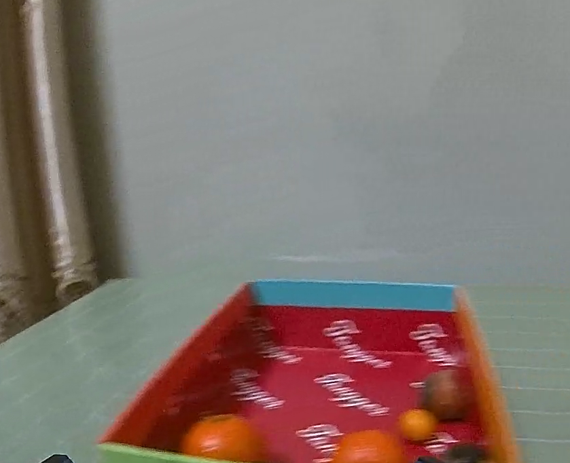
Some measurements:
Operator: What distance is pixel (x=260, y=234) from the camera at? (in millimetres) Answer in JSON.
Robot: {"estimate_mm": 663}
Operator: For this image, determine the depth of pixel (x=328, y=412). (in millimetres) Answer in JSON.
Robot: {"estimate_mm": 305}
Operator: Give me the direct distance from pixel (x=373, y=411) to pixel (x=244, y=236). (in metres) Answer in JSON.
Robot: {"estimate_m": 0.40}
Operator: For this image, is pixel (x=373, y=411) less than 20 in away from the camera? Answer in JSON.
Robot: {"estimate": true}
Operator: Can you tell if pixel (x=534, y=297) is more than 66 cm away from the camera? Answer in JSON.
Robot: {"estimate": false}
